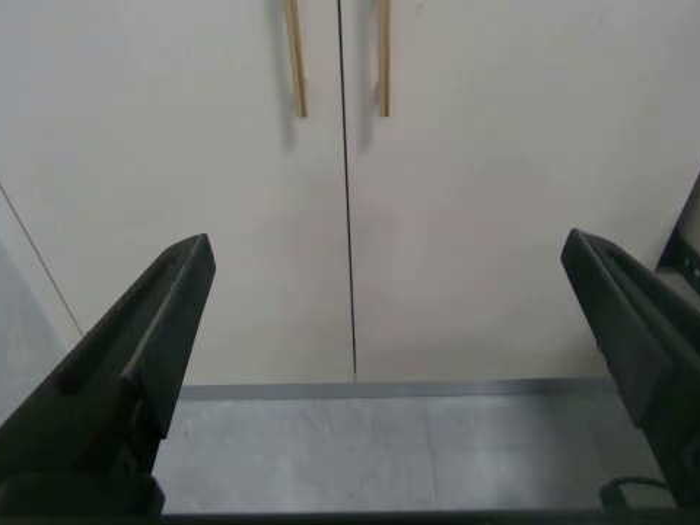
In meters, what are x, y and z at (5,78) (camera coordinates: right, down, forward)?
(-0.347, -0.185, 0.473)

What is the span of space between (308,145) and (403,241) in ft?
0.56

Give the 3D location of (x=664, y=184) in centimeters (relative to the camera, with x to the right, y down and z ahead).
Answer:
(36.3, -9.0, 53.7)

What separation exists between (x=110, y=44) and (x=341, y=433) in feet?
2.16

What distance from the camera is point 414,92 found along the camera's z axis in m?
0.48

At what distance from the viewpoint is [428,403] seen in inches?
33.49

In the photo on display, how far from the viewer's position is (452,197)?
55.3 cm

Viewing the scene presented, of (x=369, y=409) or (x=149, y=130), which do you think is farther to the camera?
(x=369, y=409)

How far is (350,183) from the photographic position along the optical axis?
0.55m

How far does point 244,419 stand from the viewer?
841mm

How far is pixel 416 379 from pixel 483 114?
1.450 feet

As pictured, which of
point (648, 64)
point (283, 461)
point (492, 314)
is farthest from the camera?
point (283, 461)

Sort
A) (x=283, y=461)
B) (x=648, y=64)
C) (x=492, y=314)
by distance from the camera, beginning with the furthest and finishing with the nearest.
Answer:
(x=283, y=461) → (x=492, y=314) → (x=648, y=64)

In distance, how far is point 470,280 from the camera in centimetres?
63.1

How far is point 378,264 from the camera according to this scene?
0.62 m

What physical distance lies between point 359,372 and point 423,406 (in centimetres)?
17.3

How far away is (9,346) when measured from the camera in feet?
1.98

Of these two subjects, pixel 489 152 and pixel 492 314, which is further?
pixel 492 314

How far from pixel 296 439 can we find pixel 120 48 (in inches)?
25.01

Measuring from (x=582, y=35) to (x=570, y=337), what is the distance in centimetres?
42.9

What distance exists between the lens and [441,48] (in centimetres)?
45.4

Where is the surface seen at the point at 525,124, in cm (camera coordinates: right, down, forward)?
(18.6, -14.5, 49.9)

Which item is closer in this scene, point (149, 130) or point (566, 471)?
point (149, 130)
